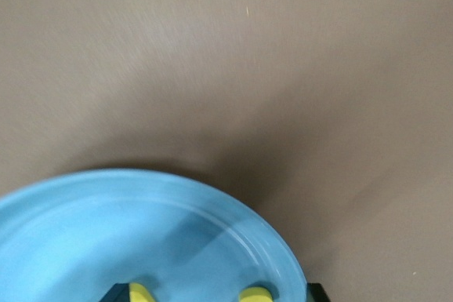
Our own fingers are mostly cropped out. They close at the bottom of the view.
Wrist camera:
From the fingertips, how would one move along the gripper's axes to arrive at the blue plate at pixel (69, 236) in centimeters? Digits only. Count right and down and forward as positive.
[-7.7, -3.1, -0.5]
